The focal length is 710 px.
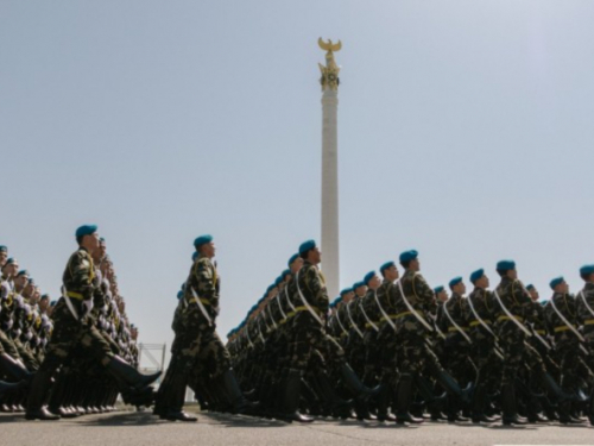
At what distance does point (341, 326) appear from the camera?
11911 millimetres

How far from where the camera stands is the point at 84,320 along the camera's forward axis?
6.82m

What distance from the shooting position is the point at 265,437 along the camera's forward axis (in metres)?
5.23

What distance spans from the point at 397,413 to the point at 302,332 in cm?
159

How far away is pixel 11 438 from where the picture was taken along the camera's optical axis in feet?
15.7

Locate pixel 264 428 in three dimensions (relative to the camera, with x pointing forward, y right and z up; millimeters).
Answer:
(6246, -287, -1805)

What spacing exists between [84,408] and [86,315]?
379 cm

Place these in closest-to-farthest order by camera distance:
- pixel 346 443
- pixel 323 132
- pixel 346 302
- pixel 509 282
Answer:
1. pixel 346 443
2. pixel 509 282
3. pixel 346 302
4. pixel 323 132

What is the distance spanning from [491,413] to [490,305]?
5.69 ft

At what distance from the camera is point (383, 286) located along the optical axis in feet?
31.3

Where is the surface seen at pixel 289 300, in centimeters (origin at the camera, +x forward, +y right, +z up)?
(832, -9, -90)

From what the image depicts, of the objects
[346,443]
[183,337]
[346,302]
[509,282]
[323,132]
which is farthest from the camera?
[323,132]

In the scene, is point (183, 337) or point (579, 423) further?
point (579, 423)

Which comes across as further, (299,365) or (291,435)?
(299,365)

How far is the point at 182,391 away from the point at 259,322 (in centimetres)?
538

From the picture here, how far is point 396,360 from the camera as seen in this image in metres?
9.04

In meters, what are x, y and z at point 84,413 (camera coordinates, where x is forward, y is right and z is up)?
(9.42, -2.82, -2.53)

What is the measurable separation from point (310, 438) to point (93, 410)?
671 centimetres

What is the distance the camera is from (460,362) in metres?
10.5

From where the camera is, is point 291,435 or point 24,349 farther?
point 24,349

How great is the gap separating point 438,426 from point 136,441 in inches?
162

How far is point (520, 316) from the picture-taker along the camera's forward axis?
9295 mm

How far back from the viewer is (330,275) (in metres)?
36.9
